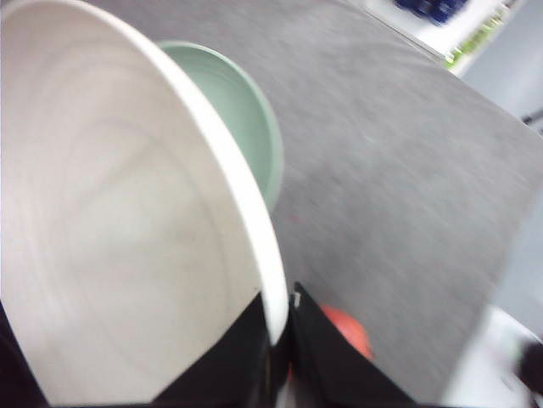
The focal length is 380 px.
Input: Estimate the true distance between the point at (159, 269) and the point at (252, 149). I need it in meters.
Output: 0.211
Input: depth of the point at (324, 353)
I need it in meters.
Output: 0.085
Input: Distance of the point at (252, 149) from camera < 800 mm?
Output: Yes.
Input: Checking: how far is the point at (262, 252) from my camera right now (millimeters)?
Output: 99
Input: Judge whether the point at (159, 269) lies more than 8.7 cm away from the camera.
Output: Yes.
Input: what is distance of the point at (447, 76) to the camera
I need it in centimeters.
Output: 71.3
